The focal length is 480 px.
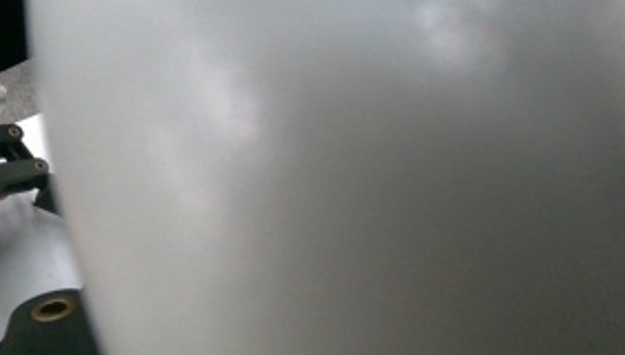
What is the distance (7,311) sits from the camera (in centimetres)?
23.9

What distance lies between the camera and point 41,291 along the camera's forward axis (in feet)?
0.81

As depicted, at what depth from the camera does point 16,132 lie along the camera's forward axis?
9.41 inches

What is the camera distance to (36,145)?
305 mm

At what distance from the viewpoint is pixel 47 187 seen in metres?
0.25
